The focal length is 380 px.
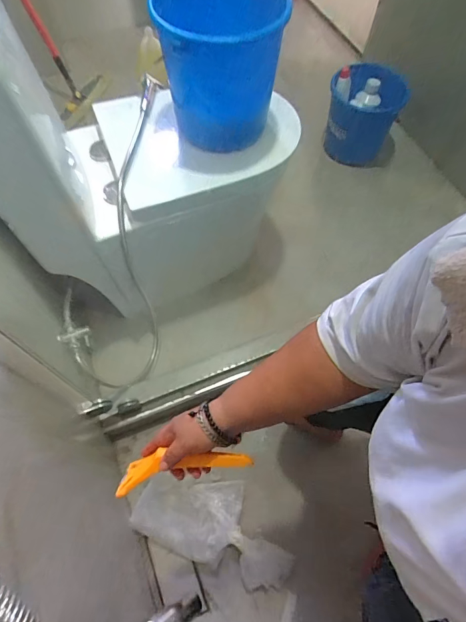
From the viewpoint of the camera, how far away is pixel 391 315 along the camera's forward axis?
0.303 metres

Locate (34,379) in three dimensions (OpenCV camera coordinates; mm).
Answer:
(-328, 114, 635)

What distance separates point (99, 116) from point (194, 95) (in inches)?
9.61

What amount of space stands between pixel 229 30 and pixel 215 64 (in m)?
0.133

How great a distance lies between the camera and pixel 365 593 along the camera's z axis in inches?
34.46

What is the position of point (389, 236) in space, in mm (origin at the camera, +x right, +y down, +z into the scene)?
(529, -253, 1295)

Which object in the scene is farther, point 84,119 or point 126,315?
point 84,119

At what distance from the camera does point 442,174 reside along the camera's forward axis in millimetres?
1306

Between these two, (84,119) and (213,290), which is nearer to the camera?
(213,290)

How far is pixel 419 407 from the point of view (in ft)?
0.870

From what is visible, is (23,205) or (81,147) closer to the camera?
(23,205)

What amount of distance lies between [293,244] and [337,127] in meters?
0.423

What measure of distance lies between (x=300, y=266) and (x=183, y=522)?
0.787m

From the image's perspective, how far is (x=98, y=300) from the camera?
3.712 ft

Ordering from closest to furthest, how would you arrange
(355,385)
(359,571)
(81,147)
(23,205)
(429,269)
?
(429,269)
(355,385)
(23,205)
(359,571)
(81,147)

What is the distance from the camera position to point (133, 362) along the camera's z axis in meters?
1.181

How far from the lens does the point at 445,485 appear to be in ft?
0.798

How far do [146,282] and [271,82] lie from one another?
574mm

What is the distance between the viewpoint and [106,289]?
39.42 inches

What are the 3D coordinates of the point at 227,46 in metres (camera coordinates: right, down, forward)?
(-0.010, -0.472, 0.684)

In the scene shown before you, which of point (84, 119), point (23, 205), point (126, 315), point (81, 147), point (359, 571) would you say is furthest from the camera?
point (84, 119)

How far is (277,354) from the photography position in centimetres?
43.7

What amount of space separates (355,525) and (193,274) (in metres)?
0.779
